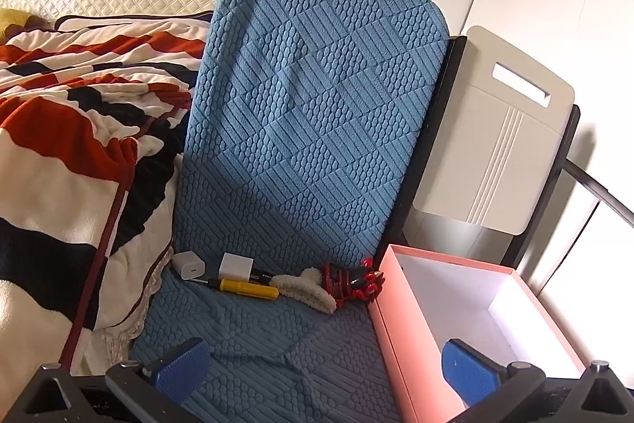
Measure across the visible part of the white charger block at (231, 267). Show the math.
Physical size ~ 5.4 cm
Edges: (220, 265), (250, 271)
Size in pixels = sqrt((250 - 220)**2 + (271 - 265)**2) = 31 px
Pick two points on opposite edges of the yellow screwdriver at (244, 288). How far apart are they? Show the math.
Physical size ~ 15.2 cm
Edges: (190, 279), (278, 294)
Size in pixels = sqrt((278 - 190)**2 + (294 - 279)**2) = 89 px
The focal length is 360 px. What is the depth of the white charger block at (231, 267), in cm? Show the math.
Depth = focal length * physical size / size in pixels = 360 * 5.4 / 31 = 62.7 cm
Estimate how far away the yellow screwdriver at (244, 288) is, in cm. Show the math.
Depth = focal length * physical size / size in pixels = 360 * 15.2 / 89 = 61.5 cm
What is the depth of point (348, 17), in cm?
45.5
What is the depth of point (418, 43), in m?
0.481
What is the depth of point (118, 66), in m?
0.727
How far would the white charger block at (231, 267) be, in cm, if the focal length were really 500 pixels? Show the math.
Depth = focal length * physical size / size in pixels = 500 * 5.4 / 31 = 87.1 cm
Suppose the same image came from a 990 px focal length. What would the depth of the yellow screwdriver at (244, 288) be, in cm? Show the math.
Depth = focal length * physical size / size in pixels = 990 * 15.2 / 89 = 169.1 cm
